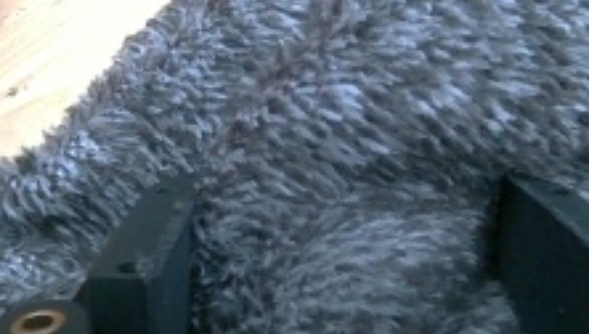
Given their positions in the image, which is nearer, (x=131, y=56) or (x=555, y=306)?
(x=555, y=306)

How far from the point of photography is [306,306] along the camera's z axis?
88mm

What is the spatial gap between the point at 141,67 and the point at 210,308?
0.146 feet

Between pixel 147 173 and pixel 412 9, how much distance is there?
5.2cm

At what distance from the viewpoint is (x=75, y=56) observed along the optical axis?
0.156 metres

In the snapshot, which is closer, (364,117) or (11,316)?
(11,316)

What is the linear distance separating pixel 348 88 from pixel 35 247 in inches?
2.37

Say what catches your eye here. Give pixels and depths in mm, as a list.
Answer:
- cloth (378, 125): 90 mm

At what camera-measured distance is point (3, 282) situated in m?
0.096

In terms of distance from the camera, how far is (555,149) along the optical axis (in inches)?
3.63

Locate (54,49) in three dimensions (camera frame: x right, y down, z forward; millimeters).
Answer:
(-65, -32, 158)

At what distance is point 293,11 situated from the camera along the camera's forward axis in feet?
0.329

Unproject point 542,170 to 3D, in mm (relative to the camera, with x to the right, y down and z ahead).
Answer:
(41, 1, 94)

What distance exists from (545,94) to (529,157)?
0.010 meters

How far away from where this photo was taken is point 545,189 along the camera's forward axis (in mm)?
88

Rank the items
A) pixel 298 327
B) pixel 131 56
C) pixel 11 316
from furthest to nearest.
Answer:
pixel 131 56, pixel 298 327, pixel 11 316

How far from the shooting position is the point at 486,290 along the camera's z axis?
0.305 ft

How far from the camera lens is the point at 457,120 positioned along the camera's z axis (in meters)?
0.089
